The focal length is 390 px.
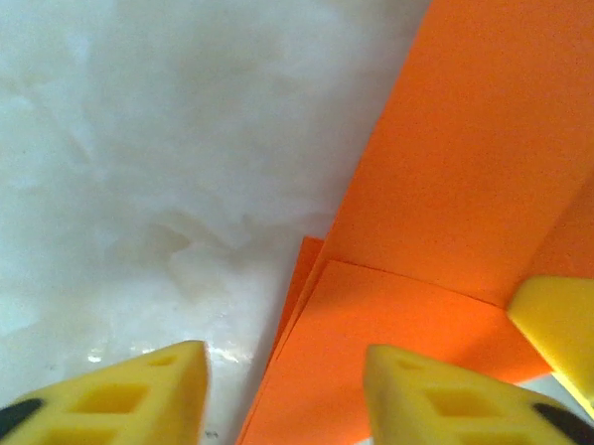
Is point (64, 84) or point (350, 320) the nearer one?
point (64, 84)

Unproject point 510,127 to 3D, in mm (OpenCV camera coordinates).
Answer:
(60, -27, 111)

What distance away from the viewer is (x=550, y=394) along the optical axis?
14.9 centimetres

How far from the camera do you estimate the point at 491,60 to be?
10.8cm

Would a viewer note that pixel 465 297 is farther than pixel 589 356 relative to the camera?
Yes

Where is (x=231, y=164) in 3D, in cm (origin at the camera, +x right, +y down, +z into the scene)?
(-1.9, -1.7, 11.2)

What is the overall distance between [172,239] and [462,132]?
0.289ft

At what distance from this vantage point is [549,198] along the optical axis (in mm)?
116

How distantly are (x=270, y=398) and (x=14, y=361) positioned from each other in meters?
0.08

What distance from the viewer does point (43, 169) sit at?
0.10 metres

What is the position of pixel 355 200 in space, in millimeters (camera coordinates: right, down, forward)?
(17, -7, 114)

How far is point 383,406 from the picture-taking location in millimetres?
80

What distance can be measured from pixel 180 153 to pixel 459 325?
0.10m

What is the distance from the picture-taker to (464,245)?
0.12m

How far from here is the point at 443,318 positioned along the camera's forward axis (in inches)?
4.86

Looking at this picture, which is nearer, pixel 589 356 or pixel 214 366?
pixel 589 356

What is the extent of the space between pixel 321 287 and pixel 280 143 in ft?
0.15

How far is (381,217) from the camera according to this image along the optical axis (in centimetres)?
11.5

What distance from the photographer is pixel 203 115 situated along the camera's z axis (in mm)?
107

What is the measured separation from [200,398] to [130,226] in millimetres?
52

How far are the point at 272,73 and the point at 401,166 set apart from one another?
0.04 m
